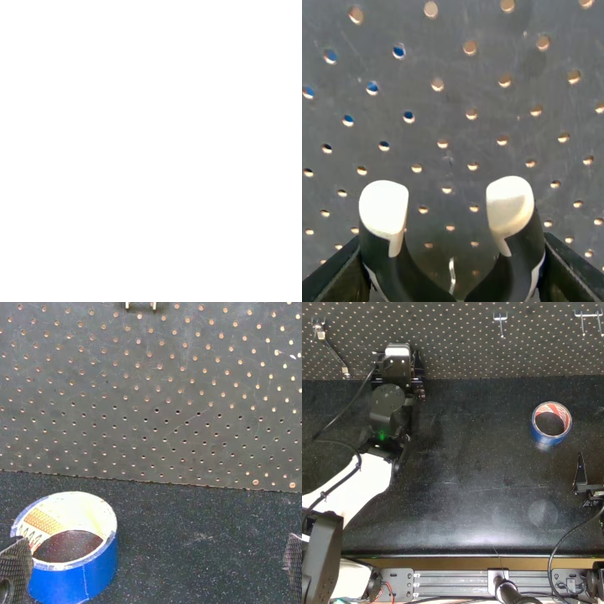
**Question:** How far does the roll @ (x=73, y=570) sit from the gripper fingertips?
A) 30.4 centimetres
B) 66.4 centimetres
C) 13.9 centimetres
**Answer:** C

